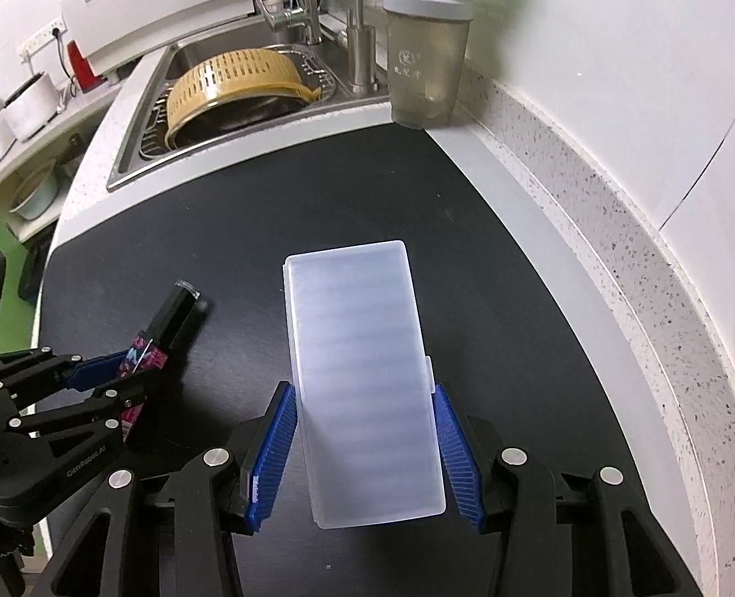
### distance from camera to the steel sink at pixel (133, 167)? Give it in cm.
33.0cm

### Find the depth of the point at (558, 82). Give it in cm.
21.9cm

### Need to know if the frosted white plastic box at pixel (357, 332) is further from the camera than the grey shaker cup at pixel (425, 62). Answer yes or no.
no

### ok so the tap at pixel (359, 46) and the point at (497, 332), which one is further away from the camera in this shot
the tap at pixel (359, 46)

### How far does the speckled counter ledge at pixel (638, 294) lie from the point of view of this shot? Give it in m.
0.209m

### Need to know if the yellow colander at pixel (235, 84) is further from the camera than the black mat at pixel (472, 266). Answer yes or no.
yes

